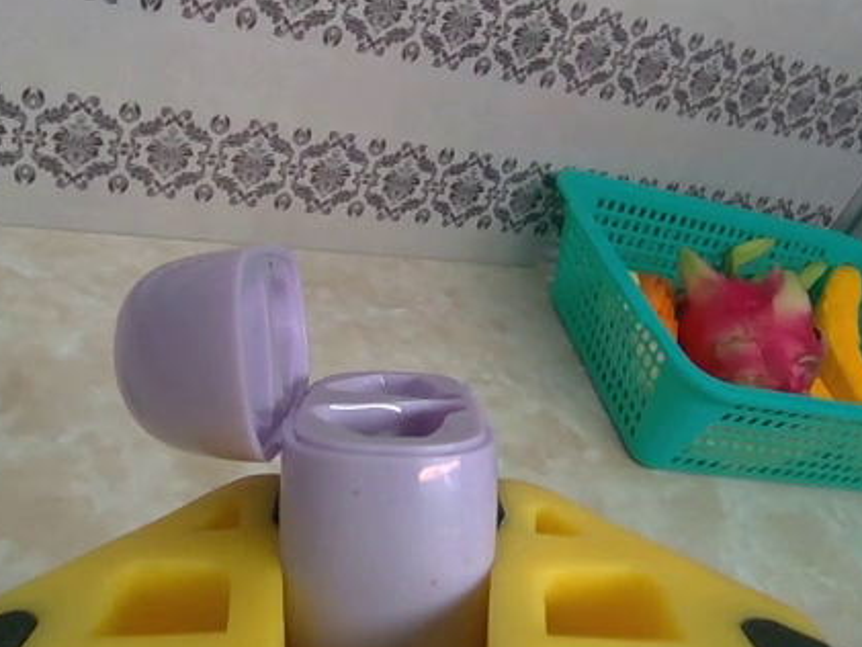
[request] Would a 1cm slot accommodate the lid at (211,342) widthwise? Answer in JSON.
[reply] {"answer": false}
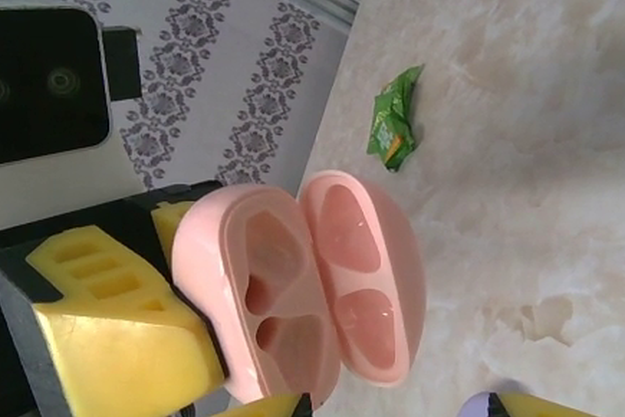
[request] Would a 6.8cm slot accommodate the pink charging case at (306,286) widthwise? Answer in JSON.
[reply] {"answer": true}
